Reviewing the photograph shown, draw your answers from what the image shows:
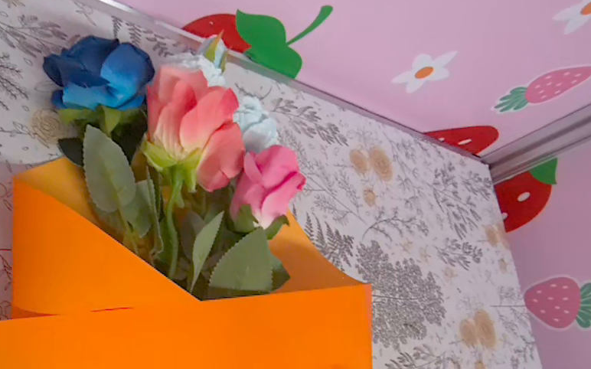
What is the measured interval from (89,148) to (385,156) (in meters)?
0.405

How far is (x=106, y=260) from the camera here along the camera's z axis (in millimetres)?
286

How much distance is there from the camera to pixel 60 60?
0.339 metres

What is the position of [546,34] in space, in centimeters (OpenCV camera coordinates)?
(24.0, -13.5, 68.0)

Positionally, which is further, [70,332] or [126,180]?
[126,180]

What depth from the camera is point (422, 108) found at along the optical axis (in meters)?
0.745

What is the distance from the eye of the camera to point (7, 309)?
10.74 inches

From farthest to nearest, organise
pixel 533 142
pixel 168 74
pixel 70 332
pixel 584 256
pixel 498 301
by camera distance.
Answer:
pixel 533 142 > pixel 584 256 > pixel 498 301 > pixel 168 74 > pixel 70 332

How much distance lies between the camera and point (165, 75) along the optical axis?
35.4 cm

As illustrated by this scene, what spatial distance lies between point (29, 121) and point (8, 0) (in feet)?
0.306

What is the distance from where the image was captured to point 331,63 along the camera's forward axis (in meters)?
0.625

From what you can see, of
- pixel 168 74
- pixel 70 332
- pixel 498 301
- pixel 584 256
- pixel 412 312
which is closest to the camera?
pixel 70 332

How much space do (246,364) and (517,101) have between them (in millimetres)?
570

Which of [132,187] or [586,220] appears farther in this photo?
[586,220]

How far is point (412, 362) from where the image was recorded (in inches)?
21.75

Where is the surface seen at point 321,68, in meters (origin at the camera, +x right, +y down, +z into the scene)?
(0.018, -0.113, 0.626)

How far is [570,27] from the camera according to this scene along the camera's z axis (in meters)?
0.680

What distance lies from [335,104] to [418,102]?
144 millimetres

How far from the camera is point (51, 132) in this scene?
0.347 m

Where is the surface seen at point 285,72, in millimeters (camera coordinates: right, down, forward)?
(-19, -110, 616)

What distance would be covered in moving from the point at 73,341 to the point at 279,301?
15.3 centimetres

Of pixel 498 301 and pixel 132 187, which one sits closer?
pixel 132 187

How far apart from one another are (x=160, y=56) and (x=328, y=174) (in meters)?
0.210
